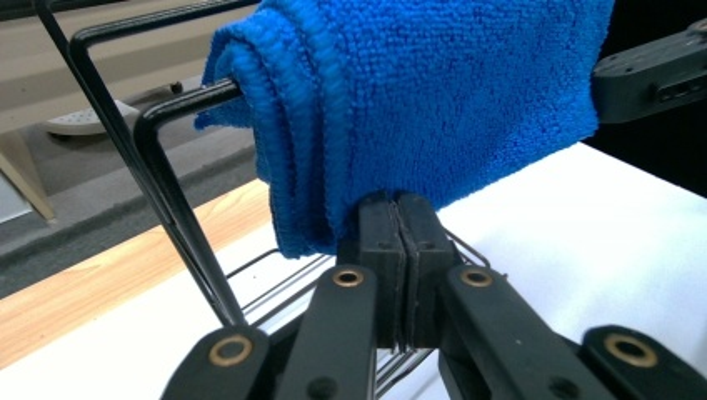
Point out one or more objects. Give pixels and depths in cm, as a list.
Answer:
- cloth (434,92): 9.8 cm

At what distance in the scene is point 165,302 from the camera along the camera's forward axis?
0.328 meters

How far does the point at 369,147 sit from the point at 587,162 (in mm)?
503

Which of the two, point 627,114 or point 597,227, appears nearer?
point 627,114

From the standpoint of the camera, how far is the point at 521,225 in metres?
0.402

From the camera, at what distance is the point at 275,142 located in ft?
0.308

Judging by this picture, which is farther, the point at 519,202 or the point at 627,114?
the point at 519,202

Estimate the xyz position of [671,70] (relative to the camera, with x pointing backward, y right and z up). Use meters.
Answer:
(-0.147, 0.129, 0.053)

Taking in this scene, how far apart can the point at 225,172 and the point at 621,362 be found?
1459mm

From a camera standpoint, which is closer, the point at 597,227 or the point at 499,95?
the point at 499,95

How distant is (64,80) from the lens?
1.055m

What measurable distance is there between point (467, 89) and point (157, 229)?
1.324 feet

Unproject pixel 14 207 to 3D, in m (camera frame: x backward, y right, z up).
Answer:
(-1.118, -1.057, -0.022)

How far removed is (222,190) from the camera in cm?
133.3

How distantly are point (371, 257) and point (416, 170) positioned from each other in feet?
0.147

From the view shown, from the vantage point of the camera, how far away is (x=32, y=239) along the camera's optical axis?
3.805 feet

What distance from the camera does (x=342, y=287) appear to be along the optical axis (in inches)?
2.59

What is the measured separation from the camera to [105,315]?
318 mm
